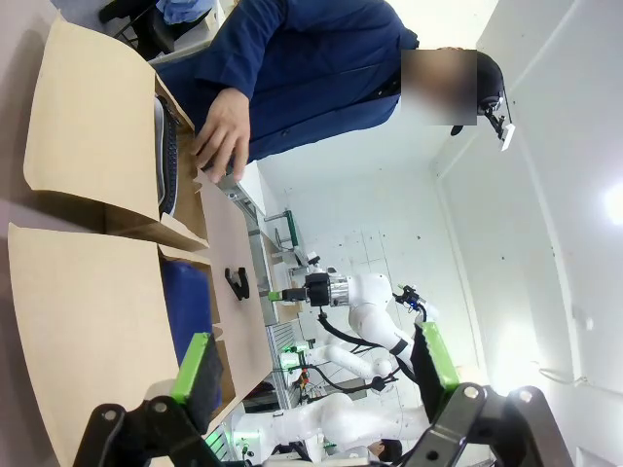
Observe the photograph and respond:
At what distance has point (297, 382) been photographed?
245.3 cm

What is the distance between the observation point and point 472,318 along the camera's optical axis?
325.5cm

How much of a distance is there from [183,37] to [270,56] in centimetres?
137.8

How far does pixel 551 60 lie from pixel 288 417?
2.262m

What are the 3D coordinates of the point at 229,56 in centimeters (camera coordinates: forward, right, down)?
(55.5, -14.4, -32.0)

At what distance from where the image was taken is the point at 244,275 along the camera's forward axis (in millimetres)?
1002

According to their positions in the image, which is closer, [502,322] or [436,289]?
[502,322]

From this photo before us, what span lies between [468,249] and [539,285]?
3.639ft

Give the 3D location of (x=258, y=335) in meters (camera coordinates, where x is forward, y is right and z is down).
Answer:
(1.084, -0.167, 0.305)

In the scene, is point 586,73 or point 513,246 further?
point 513,246

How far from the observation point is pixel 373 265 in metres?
3.597

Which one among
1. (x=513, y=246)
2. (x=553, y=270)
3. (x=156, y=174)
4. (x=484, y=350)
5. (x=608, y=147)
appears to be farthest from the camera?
(x=484, y=350)

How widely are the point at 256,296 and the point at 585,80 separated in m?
1.945

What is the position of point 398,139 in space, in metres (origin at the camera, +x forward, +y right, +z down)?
(3.280, 0.849, -0.965)

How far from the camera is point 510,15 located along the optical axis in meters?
1.784

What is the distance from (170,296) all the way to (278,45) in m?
0.567

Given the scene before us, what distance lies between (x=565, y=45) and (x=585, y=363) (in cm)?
186.6

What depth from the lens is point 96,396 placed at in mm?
232

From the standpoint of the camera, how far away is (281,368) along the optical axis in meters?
2.081

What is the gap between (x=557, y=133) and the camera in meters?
1.694

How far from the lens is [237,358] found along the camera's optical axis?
0.816 metres

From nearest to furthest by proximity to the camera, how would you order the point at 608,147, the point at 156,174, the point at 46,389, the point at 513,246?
the point at 46,389
the point at 156,174
the point at 608,147
the point at 513,246

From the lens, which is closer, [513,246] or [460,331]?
[513,246]
